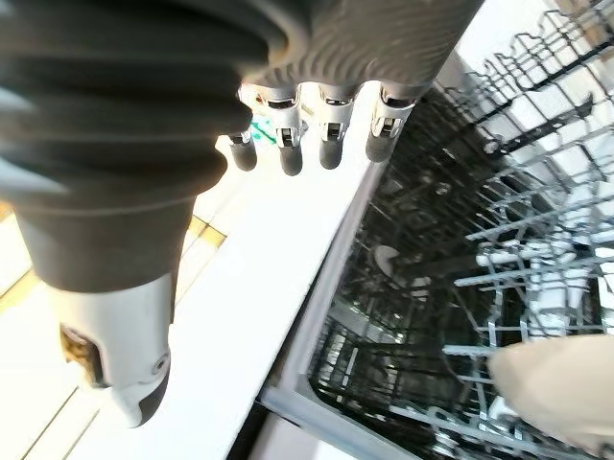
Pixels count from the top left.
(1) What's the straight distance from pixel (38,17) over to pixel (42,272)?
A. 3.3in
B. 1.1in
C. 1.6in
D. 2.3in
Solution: C. 1.6in
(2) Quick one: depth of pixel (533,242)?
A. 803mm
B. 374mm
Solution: B. 374mm
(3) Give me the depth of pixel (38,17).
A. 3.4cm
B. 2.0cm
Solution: A. 3.4cm
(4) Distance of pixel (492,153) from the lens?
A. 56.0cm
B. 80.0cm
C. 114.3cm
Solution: A. 56.0cm
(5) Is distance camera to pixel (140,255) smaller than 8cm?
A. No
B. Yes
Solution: B. Yes
